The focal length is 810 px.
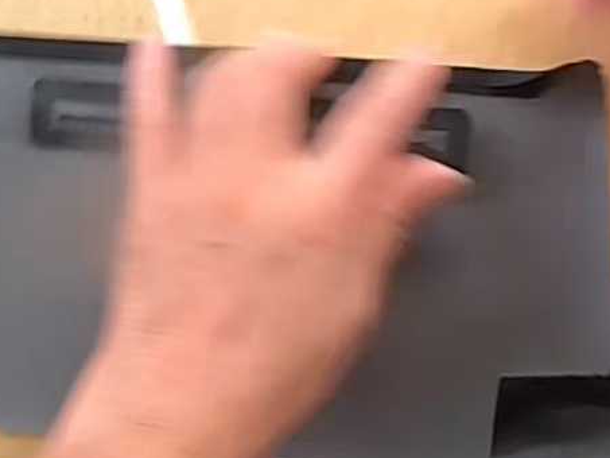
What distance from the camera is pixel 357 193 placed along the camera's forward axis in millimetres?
261

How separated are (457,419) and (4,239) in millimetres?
201

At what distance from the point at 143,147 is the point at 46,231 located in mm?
87

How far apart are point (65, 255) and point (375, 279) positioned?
0.476 ft

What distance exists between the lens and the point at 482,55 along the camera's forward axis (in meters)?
0.314

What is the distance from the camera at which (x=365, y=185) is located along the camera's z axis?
26.3 cm

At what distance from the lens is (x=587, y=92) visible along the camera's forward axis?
305 mm

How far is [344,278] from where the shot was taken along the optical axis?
0.259 metres

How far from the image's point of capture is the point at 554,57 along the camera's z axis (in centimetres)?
30.7

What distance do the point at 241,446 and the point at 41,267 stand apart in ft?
0.464

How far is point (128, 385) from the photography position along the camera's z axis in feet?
0.809

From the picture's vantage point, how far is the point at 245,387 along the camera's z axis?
0.246m

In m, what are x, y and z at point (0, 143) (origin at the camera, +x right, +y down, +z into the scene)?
(-0.126, -0.036, 0.334)

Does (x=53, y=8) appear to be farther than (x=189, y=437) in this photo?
Yes

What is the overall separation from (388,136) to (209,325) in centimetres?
8.6

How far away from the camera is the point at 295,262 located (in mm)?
252

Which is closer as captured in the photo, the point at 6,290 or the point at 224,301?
the point at 224,301

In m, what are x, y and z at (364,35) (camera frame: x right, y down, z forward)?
(0.023, -0.076, 0.318)

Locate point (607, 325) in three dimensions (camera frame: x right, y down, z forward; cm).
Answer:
(11.5, 3.7, 31.4)

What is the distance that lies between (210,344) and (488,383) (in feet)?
0.441
